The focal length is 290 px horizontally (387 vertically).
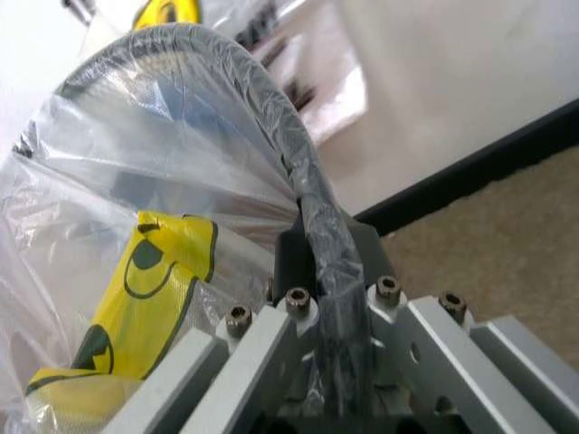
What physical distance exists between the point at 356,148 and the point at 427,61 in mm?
118

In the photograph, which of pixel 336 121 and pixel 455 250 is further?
pixel 455 250

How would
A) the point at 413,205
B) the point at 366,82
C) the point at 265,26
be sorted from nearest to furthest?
the point at 265,26 → the point at 366,82 → the point at 413,205

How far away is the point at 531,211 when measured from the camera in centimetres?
37.4

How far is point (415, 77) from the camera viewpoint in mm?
362

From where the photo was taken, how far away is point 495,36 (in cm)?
33.2

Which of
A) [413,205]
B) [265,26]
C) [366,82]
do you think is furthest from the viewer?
[413,205]

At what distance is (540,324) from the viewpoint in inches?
12.36

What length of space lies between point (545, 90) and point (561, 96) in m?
0.021

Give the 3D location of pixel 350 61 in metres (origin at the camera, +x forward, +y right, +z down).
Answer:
(0.309, 0.068, -0.125)

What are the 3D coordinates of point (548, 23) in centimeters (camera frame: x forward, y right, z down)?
(32.2, 28.9, -16.2)

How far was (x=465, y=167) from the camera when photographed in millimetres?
416

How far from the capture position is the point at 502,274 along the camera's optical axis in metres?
0.360

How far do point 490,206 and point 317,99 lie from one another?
0.277m

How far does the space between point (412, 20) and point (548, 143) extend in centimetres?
23.0

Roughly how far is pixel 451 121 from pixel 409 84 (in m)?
0.073

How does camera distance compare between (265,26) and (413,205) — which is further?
(413,205)

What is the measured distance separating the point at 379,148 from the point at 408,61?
3.70 inches

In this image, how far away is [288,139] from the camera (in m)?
0.116

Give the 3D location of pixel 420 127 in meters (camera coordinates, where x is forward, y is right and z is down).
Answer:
(0.395, 0.180, -0.093)

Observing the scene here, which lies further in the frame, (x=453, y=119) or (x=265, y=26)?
(x=453, y=119)

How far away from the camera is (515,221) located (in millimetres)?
379

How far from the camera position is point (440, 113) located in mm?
382
